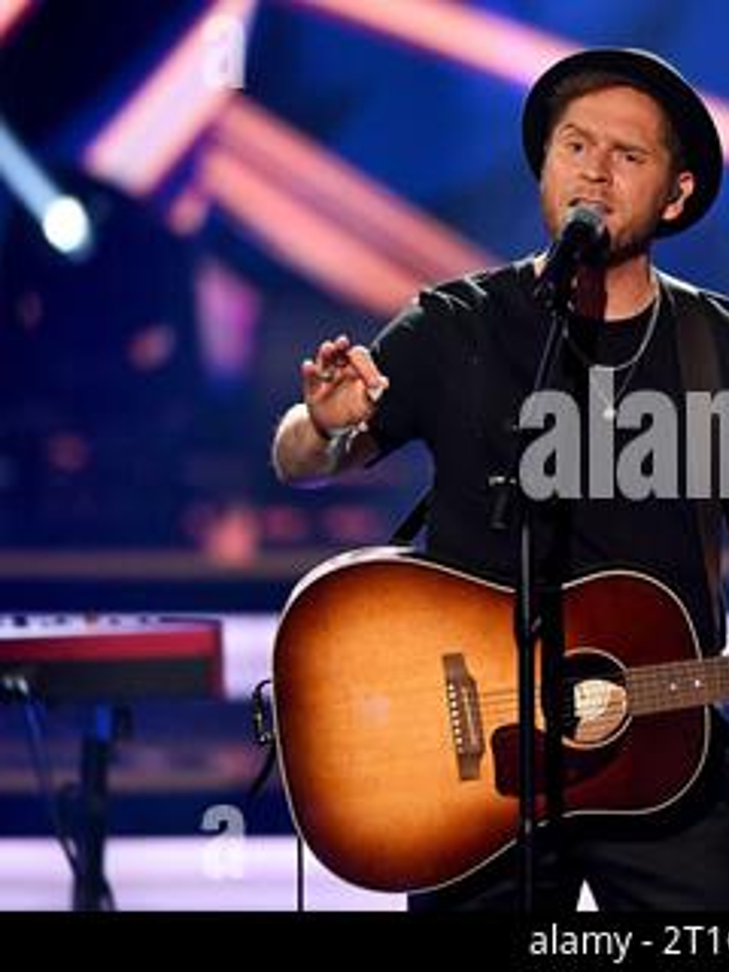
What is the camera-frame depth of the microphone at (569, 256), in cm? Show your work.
Edges: (599, 209), (548, 305)
Real span across the line of sight ≈ 16.0 cm
Span in the image = √((599 - 548)² + (305 - 209)²) = 109 px
Focal length ≈ 4470 px
Depth = focal length · real span / span in the image = 4470 · 16.0 / 109 = 656.1 cm
